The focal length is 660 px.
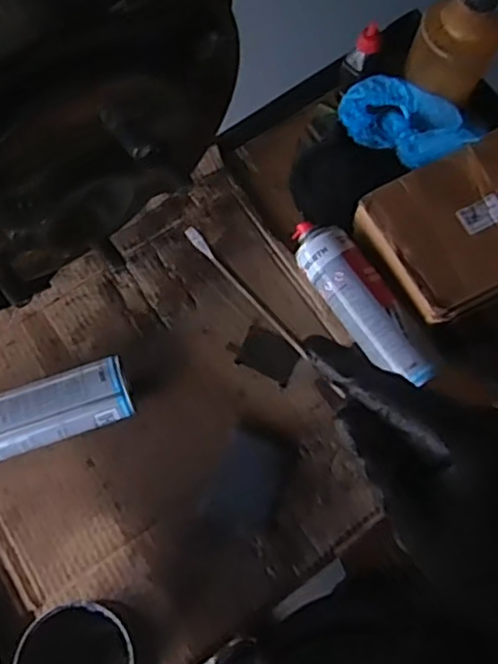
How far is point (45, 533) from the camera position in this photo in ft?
2.29

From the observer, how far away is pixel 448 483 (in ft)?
1.11

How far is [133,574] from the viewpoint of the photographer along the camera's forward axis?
69.1 centimetres

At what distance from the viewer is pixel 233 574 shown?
2.251 feet

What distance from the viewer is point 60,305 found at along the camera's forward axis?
29.80 inches

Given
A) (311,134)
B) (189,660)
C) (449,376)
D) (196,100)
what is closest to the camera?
(196,100)

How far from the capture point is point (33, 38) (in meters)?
0.28

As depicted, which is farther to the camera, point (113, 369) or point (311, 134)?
point (311, 134)

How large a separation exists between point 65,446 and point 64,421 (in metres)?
0.06

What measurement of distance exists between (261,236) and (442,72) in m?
0.27

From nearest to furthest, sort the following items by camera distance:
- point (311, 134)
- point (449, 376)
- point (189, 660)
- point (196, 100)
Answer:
point (196, 100) < point (189, 660) < point (449, 376) < point (311, 134)

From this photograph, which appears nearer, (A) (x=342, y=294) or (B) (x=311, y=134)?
(A) (x=342, y=294)

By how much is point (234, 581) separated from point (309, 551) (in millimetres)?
81

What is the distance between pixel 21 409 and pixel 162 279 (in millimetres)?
212

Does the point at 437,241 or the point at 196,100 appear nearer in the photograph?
the point at 196,100

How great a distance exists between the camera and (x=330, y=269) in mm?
721

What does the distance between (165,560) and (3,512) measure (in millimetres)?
176

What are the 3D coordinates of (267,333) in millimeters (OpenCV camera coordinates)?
(21, 0, 760)

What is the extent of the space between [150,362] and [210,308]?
9.4 cm

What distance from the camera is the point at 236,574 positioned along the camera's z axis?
68.6cm

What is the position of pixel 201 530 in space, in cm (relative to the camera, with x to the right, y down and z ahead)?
(-4.9, 20.4, 70.3)

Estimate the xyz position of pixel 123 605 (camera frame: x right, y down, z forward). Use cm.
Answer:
(-12.7, 27.3, 68.5)

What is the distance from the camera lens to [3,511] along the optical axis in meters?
0.70
